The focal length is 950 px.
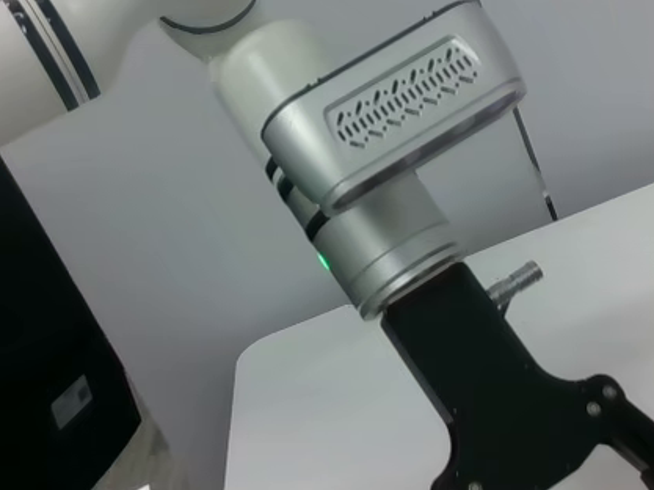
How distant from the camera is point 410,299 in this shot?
0.420 m

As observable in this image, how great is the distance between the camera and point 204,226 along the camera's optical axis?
796mm

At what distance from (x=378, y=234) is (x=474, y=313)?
0.176 ft

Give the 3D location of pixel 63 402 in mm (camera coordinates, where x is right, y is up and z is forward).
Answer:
(-253, -151, 915)

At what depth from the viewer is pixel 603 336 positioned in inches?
24.18

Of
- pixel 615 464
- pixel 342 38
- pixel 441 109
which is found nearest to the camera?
pixel 441 109

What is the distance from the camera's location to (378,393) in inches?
26.09

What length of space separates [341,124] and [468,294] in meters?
0.093

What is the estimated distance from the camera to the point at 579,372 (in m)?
0.591

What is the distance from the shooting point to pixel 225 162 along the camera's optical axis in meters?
0.774

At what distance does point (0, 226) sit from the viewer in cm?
85.6

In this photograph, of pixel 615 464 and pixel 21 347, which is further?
pixel 21 347

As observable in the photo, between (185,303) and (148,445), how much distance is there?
5.378ft

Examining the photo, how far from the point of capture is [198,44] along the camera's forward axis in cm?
48.4

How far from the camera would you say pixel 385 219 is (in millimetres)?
418

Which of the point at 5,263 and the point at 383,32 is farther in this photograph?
the point at 5,263

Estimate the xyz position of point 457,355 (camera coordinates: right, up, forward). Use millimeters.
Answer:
(56, -48, 413)

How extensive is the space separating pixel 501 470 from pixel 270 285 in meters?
0.441

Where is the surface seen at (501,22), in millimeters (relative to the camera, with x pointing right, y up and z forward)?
(136, 174, 742)

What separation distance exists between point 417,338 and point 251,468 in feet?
0.888

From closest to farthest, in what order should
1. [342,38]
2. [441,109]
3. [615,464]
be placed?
1. [441,109]
2. [615,464]
3. [342,38]

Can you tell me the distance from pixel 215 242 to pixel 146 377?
14.5cm

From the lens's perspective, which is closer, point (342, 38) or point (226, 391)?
point (342, 38)
